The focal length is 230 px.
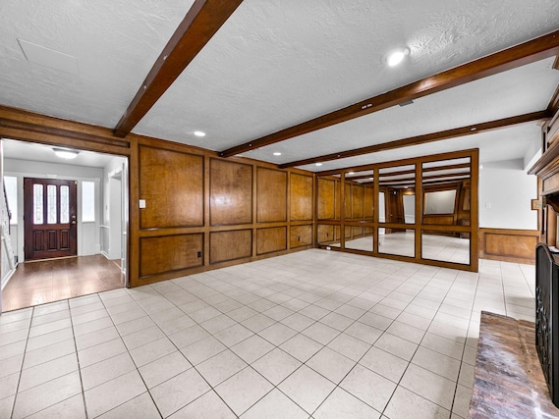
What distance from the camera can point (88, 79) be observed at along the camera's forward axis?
226 cm

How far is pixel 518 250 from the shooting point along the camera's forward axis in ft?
16.1

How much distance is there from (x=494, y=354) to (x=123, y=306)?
392 cm

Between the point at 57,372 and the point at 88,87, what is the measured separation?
8.51 feet

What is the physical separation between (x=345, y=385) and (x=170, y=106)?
10.9ft

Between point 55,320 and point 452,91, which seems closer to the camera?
point 452,91

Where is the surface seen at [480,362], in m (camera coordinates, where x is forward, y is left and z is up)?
(1.46, -1.36, -1.03)

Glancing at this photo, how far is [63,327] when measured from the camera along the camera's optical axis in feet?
8.56

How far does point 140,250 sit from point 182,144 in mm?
2055

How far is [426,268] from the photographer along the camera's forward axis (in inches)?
185

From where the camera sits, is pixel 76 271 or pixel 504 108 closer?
pixel 504 108

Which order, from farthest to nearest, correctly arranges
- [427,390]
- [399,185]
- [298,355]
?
[399,185]
[298,355]
[427,390]

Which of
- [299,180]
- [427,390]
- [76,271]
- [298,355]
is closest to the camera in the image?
[427,390]

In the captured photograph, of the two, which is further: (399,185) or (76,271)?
(399,185)

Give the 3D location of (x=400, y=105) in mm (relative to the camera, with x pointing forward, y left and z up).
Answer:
(2548, -1404, 1202)

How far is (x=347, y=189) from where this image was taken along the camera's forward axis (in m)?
8.42

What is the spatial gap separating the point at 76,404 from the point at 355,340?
7.16 feet

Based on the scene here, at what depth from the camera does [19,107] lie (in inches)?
116

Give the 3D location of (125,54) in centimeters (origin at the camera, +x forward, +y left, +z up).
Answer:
(186, 121, 123)

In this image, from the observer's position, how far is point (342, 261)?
17.8 ft

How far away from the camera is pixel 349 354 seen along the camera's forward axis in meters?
1.98

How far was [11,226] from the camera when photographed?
5571 mm

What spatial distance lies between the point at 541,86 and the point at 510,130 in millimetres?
1510
